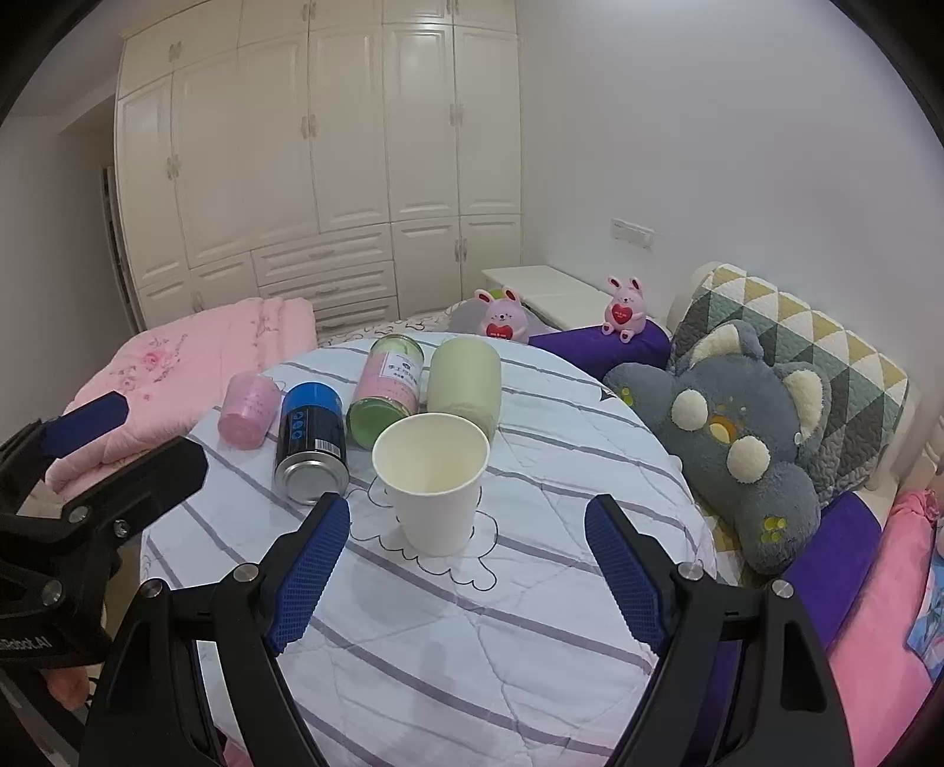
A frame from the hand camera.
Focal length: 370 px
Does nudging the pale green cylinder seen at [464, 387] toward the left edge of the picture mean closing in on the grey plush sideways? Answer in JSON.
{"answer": "no"}
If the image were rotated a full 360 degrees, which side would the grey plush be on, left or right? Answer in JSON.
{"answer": "right"}
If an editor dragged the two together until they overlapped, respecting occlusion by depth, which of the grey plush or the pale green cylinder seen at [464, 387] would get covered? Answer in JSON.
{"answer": "the grey plush"}
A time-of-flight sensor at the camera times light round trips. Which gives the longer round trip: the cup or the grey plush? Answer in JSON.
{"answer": "the grey plush"}
